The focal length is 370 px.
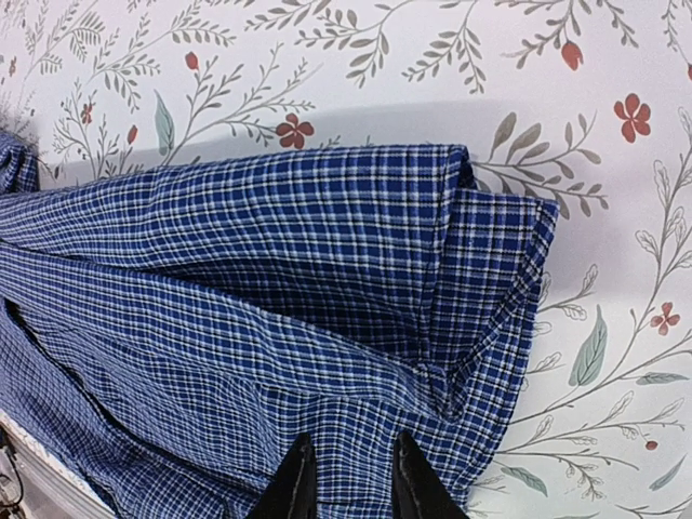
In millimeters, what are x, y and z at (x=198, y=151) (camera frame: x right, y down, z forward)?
(-66, -46, 148)

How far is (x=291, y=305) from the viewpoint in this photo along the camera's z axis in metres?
0.140

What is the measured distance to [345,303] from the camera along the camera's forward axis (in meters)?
0.132

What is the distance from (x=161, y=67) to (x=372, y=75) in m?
0.103

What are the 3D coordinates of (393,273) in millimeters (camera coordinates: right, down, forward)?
(14, 5, 115)

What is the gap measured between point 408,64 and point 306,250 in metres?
0.075

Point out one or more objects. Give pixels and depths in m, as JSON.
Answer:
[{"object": "check cloth", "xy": [270, 249], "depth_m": 0.128}]

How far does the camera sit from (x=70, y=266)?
0.168 m

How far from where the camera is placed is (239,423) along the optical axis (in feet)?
0.578

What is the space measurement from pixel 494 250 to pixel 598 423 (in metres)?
0.103

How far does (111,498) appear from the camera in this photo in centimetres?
20.0

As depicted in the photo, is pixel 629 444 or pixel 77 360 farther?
pixel 77 360

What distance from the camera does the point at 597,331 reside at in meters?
0.118

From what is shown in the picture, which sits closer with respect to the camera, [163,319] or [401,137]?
[401,137]

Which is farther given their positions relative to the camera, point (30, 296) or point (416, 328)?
point (30, 296)

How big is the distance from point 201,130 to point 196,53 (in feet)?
0.120

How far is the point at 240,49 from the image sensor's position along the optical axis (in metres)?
0.132

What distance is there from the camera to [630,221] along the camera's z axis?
106mm
